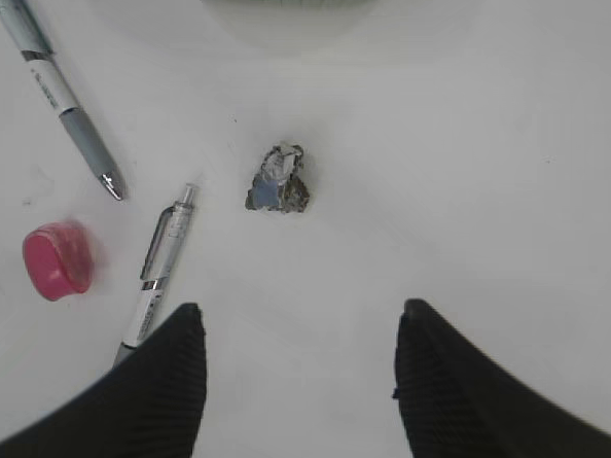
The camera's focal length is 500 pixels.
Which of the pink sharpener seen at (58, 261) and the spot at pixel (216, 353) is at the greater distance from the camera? the spot at pixel (216, 353)
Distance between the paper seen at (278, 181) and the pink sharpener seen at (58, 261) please 118mm
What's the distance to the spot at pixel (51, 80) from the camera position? 276mm
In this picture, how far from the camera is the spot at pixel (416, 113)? 292mm
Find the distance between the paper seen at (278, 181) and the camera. 255mm
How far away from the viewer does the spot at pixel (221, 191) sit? 291mm
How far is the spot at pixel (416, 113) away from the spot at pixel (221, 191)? 122mm
